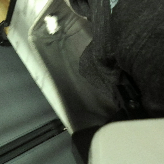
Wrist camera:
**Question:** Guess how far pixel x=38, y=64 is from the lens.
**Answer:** 60.1 centimeters.

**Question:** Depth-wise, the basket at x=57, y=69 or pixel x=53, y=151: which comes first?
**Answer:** The basket at x=57, y=69.

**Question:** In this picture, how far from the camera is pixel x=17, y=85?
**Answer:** 63.6 centimeters.

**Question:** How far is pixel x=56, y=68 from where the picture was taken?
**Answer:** 43.8 centimeters.

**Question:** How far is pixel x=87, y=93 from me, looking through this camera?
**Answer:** 46.2 centimeters.

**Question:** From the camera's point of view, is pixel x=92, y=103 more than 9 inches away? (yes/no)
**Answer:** Yes.

